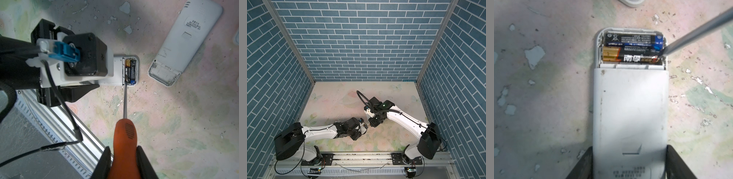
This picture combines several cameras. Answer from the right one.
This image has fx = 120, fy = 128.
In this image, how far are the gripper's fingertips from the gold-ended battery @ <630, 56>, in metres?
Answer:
approx 0.067 metres
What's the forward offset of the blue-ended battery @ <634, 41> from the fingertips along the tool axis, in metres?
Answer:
Roughly 0.029 metres ahead of the tips.
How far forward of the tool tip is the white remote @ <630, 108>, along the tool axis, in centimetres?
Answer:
0.5 centimetres along the approach axis.
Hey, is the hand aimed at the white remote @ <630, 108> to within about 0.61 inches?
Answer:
Nope
